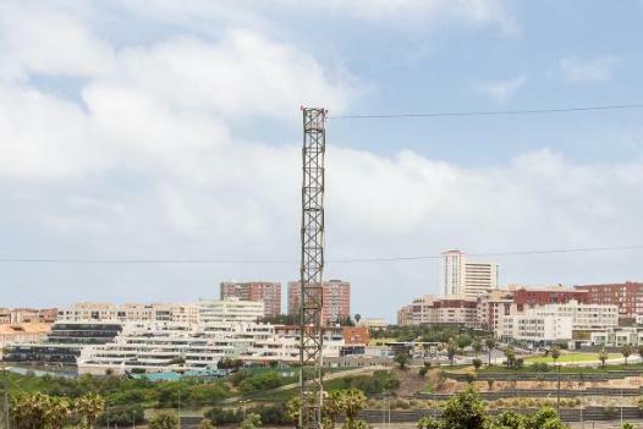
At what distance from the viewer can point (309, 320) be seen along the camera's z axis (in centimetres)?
3394

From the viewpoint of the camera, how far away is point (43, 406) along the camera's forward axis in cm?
6552

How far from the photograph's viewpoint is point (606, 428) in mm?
68408

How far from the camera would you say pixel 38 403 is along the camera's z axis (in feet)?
215

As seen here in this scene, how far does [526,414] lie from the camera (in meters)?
13.8

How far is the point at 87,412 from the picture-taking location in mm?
71006
